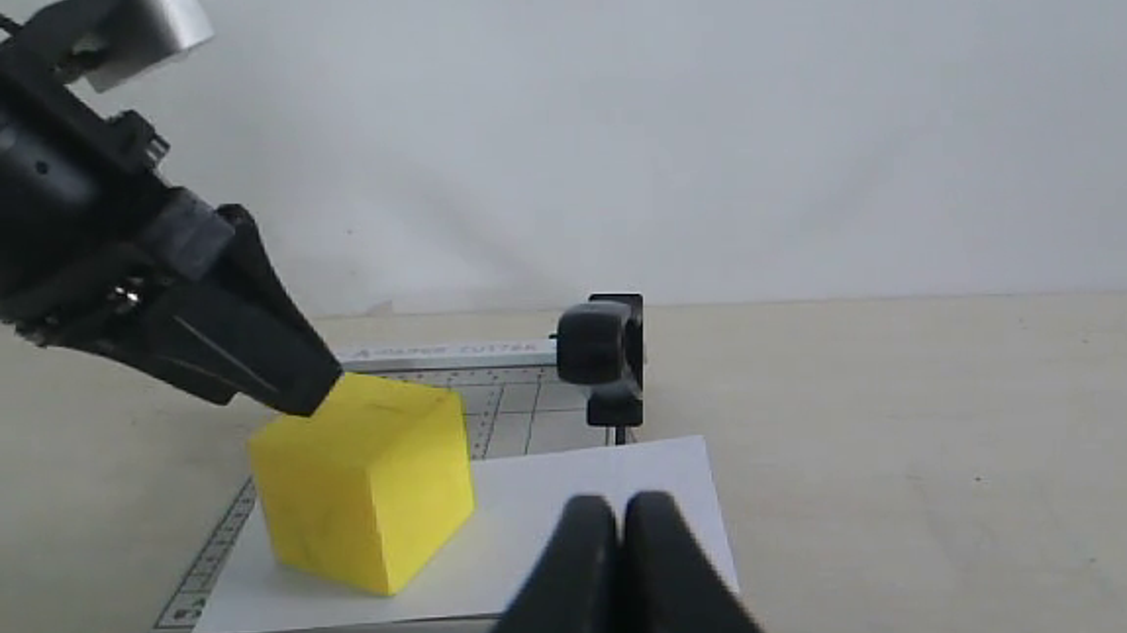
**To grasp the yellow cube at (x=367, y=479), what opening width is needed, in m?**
Around 0.085 m.

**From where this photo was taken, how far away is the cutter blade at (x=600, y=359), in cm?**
Around 25.4 cm.

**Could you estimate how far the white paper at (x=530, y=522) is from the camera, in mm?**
Around 420 mm.

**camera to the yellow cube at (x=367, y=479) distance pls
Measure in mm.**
Around 361 mm.

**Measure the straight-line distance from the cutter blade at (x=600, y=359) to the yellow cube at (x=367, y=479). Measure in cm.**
Around 14.9 cm.

